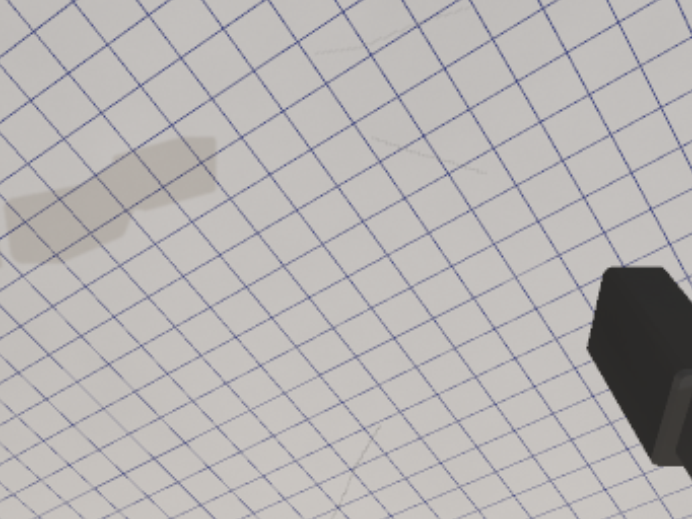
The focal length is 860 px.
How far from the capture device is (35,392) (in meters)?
0.228

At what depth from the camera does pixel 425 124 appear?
0.634 feet

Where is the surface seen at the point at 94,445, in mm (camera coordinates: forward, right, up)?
(239, -72, -53)

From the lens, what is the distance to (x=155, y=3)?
0.175 metres

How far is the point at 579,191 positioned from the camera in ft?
0.671

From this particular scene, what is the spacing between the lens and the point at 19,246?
20.4cm

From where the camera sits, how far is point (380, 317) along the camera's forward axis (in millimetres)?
221

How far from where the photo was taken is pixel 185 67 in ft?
0.598

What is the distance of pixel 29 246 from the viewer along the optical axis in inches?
8.02

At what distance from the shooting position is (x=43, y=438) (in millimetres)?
237
